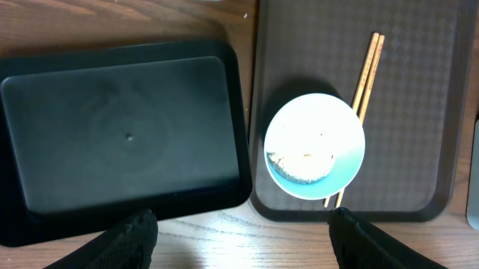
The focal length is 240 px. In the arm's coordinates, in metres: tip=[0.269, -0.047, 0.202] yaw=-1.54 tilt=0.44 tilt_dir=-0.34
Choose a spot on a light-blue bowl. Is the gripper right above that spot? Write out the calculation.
Light-blue bowl: pixel (316, 115)
Where the gripper would land: (212, 153)
Error right in the image ≈ 0.127 m
Error up in the image ≈ 0.048 m
Image right, in the arm's axes = (cos(yaw), sin(yaw)) = (cos(-1.54), sin(-1.54)) = (0.031, -1.000)
Image up, in the arm's axes = (-sin(yaw), cos(yaw)) = (1.000, 0.031)
Move = error right * image right + error up * image up = 0.127 * (0.031, -1.000) + 0.048 * (1.000, 0.031) = (0.052, -0.126) m
New position = tip + move = (0.269, -0.047) + (0.052, -0.126) = (0.321, -0.173) m
Distance to move = sqrt(0.052^2 + (-0.126)^2) = 0.136 m
Lined up (within 0.02 m)? 0.136 >= 0.02, so no
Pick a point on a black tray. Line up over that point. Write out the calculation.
Black tray: pixel (123, 142)
Where the gripper would land: (212, 153)
Error right in the image ≈ -0.105 m
Error up in the image ≈ 0.013 m
Image right, in the arm's axes = (cos(yaw), sin(yaw)) = (cos(-1.54), sin(-1.54)) = (0.031, -1.000)
Image up, in the arm's axes = (-sin(yaw), cos(yaw)) = (1.000, 0.031)
Move = error right * image right + error up * image up = -0.105 * (0.031, -1.000) + 0.013 * (1.000, 0.031) = (0.010, 0.105) m
New position = tip + move = (0.269, -0.047) + (0.010, 0.105) = (0.279, 0.058) m
Distance to move = sqrt(0.010^2 + 0.105^2) = 0.105 m
Lined up before moving (within 0.02 m)? 0.105 >= 0.02, so no
